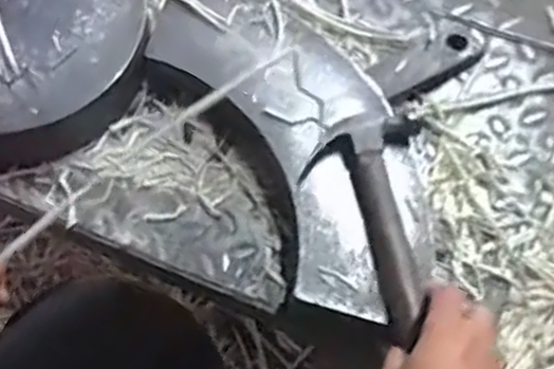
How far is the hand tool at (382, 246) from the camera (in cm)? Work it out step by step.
Edges: (384, 116), (397, 346)
True span across the view ~ 18.9 cm
Apparent span = sqrt((397 - 384)**2 + (346 - 116)**2) = 230 px
Focal length ~ 740 px
Distance from the camera = focal length * true span / apparent span = 740 * 18.9 / 230 = 60.8 cm
